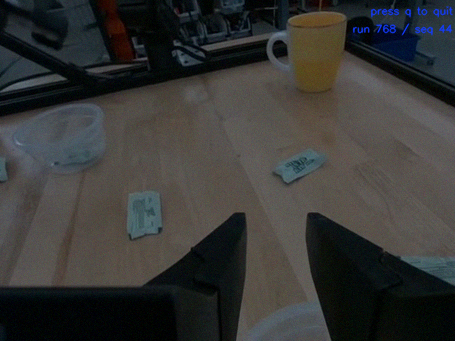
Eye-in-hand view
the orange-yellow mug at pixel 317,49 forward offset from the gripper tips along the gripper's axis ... 366 mm
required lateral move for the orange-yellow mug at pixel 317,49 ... right
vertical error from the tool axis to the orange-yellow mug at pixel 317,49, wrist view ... 66 mm up
